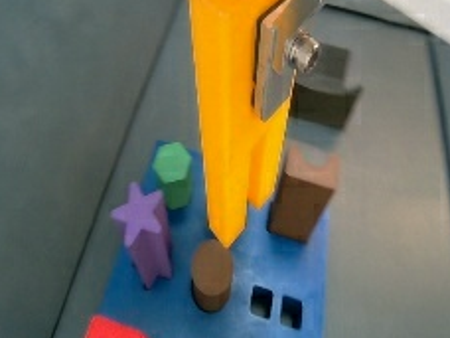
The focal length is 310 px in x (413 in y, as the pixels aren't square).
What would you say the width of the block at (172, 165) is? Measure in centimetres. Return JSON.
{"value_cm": 3}
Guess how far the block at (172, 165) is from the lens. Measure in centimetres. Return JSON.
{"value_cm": 34}
